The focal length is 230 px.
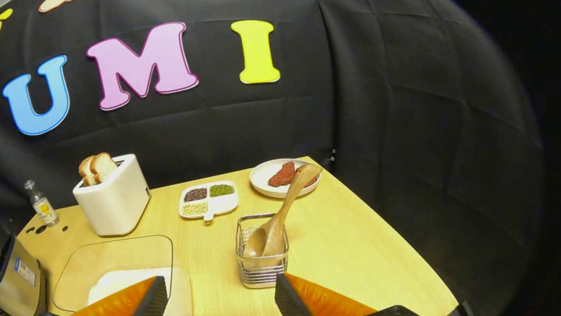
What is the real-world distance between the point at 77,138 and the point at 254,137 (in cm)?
66.8

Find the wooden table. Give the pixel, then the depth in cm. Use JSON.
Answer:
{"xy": [361, 253], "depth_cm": 35.8}

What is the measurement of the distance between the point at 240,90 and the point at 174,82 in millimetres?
235

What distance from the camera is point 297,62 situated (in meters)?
0.828

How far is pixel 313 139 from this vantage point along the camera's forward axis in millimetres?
980

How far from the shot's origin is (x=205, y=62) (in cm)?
67.0

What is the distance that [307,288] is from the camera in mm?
108

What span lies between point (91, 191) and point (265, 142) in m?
0.649

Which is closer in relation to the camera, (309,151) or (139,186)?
(139,186)

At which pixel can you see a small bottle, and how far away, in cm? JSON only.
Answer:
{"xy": [41, 203], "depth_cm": 35.6}

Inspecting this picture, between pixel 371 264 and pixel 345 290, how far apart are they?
0.256 ft

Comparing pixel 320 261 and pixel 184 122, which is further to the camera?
pixel 184 122

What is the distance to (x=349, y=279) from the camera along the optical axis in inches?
11.86

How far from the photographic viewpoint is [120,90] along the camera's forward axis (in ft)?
1.817

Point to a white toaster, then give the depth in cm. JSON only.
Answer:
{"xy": [112, 197], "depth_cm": 37.5}

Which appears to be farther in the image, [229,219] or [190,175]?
[190,175]

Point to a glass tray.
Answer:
(79, 273)

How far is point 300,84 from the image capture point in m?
0.864

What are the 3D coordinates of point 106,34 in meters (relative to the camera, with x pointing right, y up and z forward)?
(-0.524, 0.518, 0.457)

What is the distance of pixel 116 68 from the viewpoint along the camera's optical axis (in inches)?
20.53

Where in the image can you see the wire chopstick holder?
[261, 256]

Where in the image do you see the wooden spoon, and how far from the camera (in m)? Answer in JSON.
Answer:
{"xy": [282, 218], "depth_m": 0.311}

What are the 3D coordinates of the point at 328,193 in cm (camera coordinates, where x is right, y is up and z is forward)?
(12.6, -9.7, 55.5)
